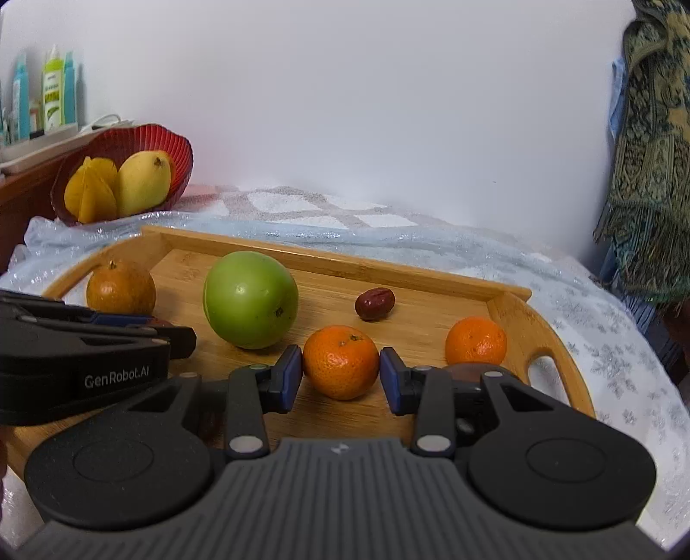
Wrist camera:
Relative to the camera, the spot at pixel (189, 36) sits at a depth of 422mm.
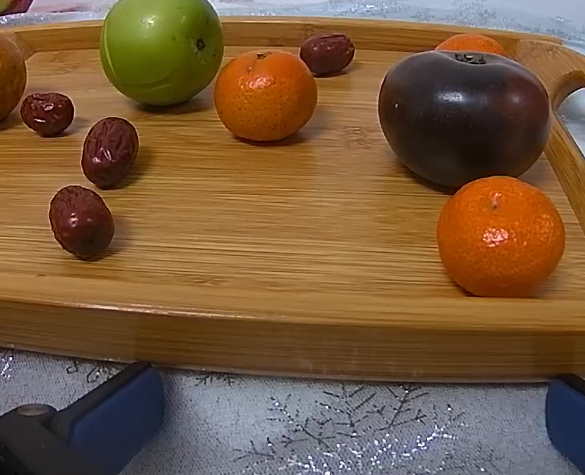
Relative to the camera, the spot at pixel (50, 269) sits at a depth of 186mm.
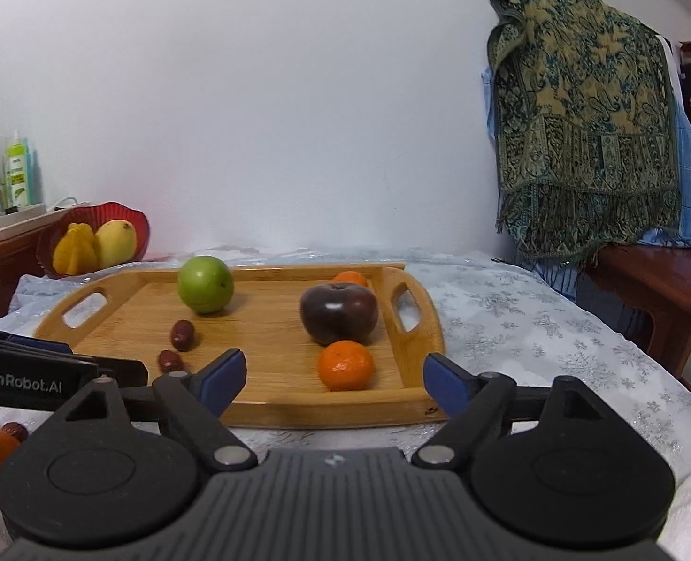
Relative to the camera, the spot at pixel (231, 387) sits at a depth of 113mm.
